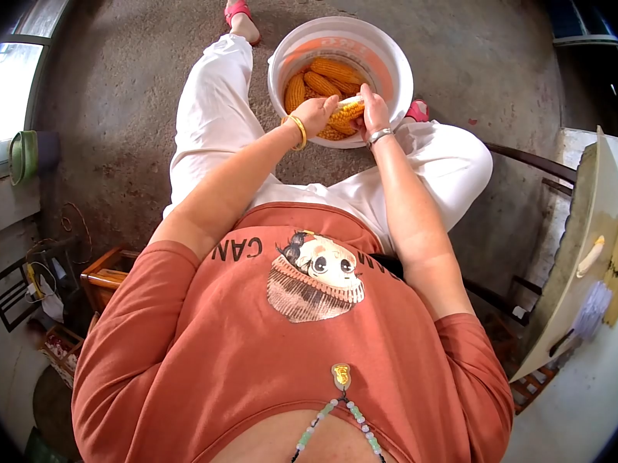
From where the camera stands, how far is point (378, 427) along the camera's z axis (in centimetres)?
12.0

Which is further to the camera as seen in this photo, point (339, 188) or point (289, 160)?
point (289, 160)

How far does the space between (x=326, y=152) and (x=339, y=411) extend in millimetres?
769

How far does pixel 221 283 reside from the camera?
7.57 inches

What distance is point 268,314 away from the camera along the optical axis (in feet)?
0.58

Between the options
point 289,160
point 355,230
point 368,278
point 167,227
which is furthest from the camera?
point 289,160

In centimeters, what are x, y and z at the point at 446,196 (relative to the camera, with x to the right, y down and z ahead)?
(23.9, -6.1, 36.2)

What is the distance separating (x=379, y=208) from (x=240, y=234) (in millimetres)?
256

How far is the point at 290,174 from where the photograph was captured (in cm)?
81.3

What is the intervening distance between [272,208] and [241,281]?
0.479 feet

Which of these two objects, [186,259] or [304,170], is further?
[304,170]

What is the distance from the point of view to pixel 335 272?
229mm

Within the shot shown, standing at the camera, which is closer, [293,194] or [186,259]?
[186,259]

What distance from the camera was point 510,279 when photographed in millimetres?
1117

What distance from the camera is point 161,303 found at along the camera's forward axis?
0.561ft

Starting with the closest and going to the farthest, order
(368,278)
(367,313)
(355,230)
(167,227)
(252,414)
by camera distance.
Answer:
(252,414) < (367,313) < (368,278) < (167,227) < (355,230)

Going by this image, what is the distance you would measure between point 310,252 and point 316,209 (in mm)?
102

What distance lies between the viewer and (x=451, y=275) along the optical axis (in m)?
0.28

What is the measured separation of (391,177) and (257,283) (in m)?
0.28

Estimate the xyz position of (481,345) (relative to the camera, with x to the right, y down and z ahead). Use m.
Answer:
(0.183, 0.121, 0.182)

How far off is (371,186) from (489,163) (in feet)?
0.82

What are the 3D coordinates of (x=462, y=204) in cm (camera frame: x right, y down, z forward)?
(28.2, -5.0, 36.9)

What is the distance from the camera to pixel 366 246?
0.34 meters
